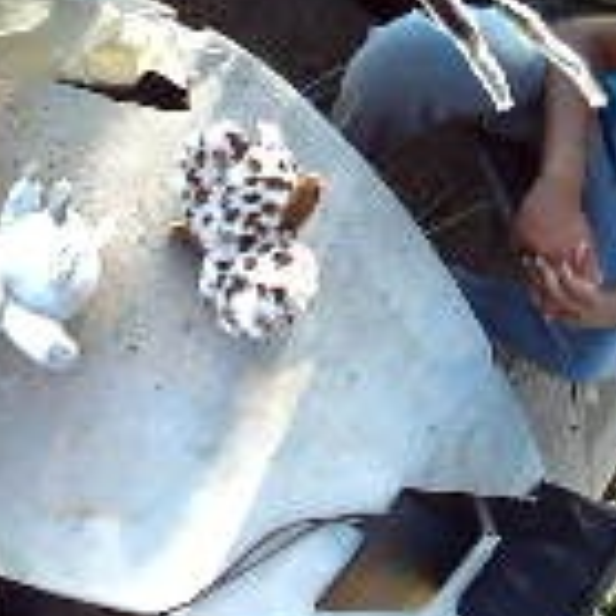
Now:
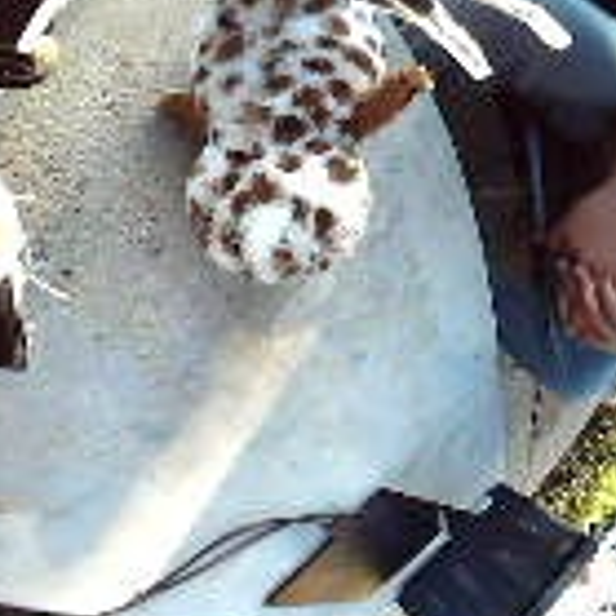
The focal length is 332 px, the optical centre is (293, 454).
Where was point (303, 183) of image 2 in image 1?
[260, 275]
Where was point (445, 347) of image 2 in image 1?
[435, 358]
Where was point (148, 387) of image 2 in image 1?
[196, 419]
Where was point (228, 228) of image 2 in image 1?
[225, 309]
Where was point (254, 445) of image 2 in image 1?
[280, 456]
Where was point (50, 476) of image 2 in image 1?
[131, 487]
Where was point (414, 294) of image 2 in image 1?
[390, 319]
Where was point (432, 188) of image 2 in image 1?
[380, 235]
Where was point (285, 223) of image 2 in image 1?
[256, 302]
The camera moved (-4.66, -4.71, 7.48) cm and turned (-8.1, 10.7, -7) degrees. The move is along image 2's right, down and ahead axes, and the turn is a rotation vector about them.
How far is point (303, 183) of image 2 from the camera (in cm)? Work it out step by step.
Match in image 1: (260, 275)
Lens distortion: too large to triangulate
Estimated depth ≈ 10.9 cm
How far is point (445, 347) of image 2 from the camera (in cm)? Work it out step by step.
Match in image 1: (435, 358)
Lens distortion: too large to triangulate
Estimated depth ≈ 35.2 cm
